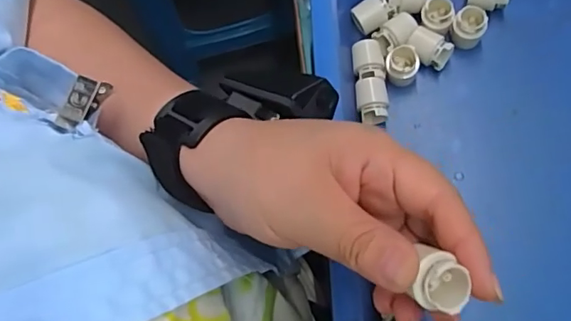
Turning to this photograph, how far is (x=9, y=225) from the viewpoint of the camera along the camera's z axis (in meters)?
0.18

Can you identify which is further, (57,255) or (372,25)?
(372,25)

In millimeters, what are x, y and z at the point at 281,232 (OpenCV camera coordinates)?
(-1, 29, 207)

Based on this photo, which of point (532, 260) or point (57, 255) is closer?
point (57, 255)

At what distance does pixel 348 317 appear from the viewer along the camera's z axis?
28.6 centimetres

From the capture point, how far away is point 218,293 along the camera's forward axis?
0.24 m

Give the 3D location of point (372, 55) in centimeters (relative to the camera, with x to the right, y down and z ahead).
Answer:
(5.8, -6.9, 33.6)

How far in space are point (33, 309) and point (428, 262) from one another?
0.443 ft

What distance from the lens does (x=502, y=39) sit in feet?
1.13

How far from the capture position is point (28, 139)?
0.21 meters

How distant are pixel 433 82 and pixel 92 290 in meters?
0.25

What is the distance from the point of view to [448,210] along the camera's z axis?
0.19 metres

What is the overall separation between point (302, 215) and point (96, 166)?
8.8 cm

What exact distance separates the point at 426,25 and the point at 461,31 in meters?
0.02

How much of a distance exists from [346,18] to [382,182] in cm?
18.6

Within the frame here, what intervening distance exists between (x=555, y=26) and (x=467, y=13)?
69mm

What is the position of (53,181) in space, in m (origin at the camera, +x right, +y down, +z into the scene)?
(-0.085, 0.008, 0.200)

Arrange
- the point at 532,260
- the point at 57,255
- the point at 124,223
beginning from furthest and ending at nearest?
the point at 532,260, the point at 124,223, the point at 57,255

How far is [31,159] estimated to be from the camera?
7.87 inches

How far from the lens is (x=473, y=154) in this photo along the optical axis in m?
0.34

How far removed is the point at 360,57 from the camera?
13.28 inches

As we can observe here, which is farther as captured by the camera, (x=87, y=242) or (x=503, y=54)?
(x=503, y=54)

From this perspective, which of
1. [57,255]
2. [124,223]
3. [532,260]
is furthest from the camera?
[532,260]
